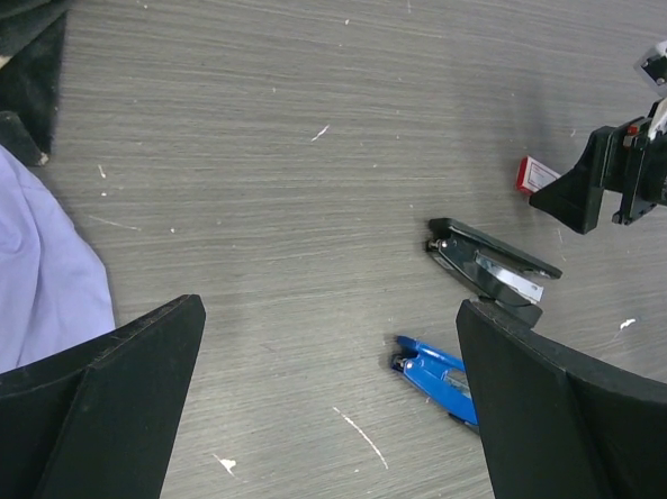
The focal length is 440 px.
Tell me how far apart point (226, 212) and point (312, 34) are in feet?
0.64

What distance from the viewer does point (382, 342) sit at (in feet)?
1.34

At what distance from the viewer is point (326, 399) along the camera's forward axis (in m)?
0.38

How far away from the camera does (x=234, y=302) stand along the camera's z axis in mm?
359

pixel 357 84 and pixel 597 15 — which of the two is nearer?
pixel 357 84

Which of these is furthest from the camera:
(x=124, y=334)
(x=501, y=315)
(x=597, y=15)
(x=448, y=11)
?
(x=597, y=15)

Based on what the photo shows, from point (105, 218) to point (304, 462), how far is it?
0.25 meters

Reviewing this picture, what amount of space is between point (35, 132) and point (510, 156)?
0.45 m

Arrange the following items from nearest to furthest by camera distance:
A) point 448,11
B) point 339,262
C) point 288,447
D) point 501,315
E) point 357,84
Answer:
point 501,315 < point 288,447 < point 339,262 < point 357,84 < point 448,11

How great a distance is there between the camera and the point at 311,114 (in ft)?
1.34

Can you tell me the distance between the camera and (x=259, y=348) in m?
0.36

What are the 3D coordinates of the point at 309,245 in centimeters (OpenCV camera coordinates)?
(-2.1, -0.3, 39.1)

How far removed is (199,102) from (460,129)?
27.2 cm

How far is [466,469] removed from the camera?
1.395 feet

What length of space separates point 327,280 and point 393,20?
282 mm

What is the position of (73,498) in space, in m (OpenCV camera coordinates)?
(-0.046, 0.044, 0.077)

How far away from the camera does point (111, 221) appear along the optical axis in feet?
1.09

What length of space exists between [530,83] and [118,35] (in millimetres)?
446

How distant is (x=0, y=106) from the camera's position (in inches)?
12.03

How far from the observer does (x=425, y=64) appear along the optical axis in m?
0.47

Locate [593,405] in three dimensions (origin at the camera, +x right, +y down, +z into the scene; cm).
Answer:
(4.3, 2.6, 7.1)

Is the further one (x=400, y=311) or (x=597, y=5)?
(x=597, y=5)
